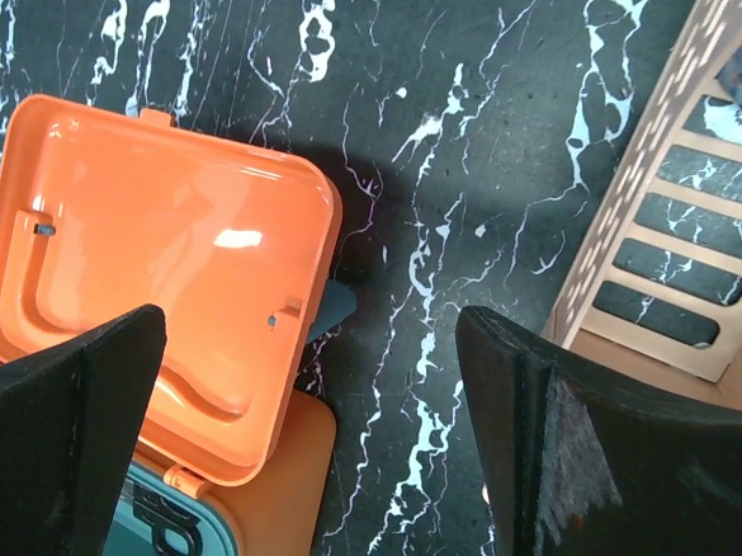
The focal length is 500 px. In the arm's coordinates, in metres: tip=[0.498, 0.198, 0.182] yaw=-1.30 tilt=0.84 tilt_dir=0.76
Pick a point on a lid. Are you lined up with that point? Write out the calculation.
Lid: at (121, 212)
Going straight down, the gripper lands at: (443, 245)
Gap right in the image ~ -0.168 m
Gap up in the image ~ 0.019 m
Image right, in the arm's axes = (cos(yaw), sin(yaw)) = (cos(-1.30), sin(-1.30)) = (0.267, -0.964)
Image up, in the arm's axes = (-sin(yaw), cos(yaw)) = (0.964, 0.267)
Move = gap right * image right + gap up * image up = -0.168 * (0.267, -0.964) + 0.019 * (0.964, 0.267) = (-0.027, 0.167) m
New position = tip + move = (0.498, 0.198) + (-0.027, 0.167) = (0.471, 0.365) m
Length of the move = sqrt((-0.027)**2 + 0.167**2) = 0.169 m
Lined up (within 0.02 m)? 0.169 >= 0.02, so no
